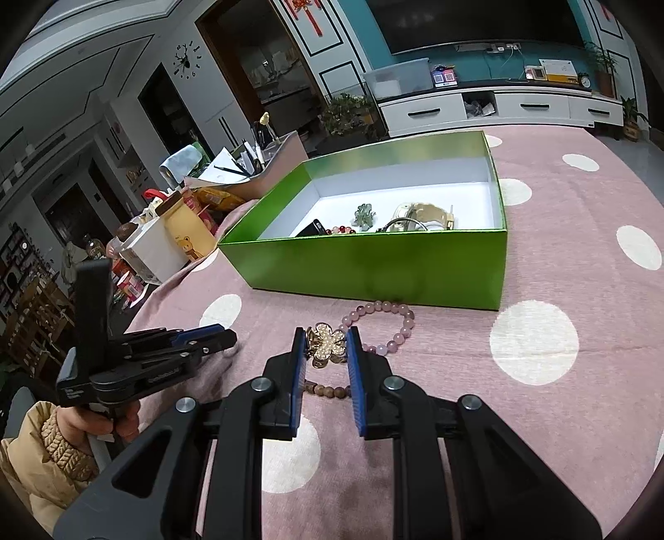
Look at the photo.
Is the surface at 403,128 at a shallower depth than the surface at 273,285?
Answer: no
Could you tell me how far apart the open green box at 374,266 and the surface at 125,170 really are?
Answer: approx. 488 centimetres
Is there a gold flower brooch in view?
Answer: yes
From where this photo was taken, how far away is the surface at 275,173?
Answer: approx. 53 centimetres
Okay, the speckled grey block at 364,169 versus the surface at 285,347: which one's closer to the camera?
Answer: not visible
